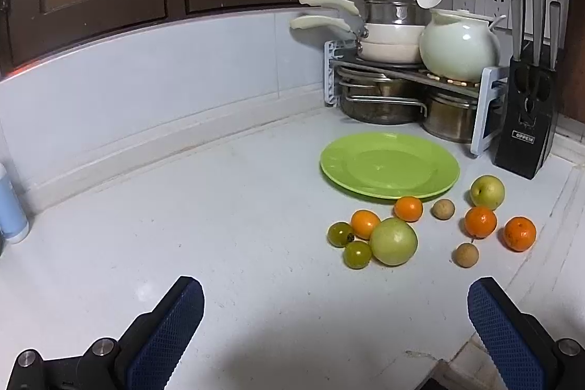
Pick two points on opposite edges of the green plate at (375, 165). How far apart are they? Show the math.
Real size ≈ 22.1 cm
Opposite edges: (320, 157), (459, 174)
Apparent size = sqrt((459 - 320)^2 + (174 - 157)^2) = 140 px
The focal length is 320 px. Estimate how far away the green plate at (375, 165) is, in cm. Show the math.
Depth = focal length * real size / apparent size = 320 * 22.1 / 140 = 50.5 cm
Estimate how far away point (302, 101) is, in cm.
74.7
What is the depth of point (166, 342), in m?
0.08
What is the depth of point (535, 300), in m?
0.28
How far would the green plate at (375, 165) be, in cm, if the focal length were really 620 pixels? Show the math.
Depth = focal length * real size / apparent size = 620 * 22.1 / 140 = 97.9 cm
